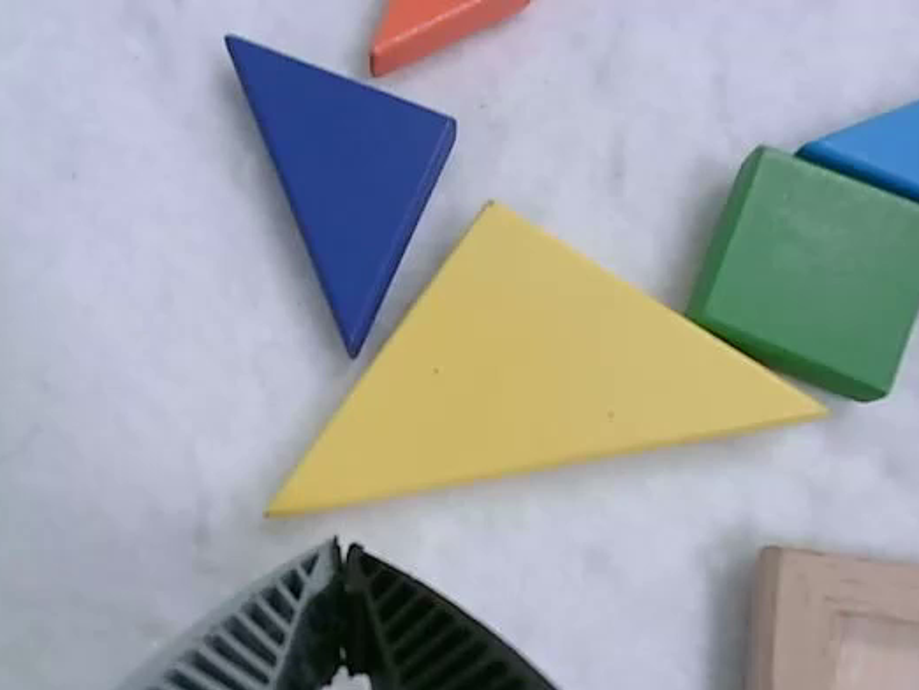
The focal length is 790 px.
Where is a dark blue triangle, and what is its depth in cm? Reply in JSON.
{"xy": [345, 162], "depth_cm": 13.8}
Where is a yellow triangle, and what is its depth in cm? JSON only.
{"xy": [539, 370], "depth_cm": 13.3}
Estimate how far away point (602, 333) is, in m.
0.133
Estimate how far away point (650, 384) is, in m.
0.131
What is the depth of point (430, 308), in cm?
13.5
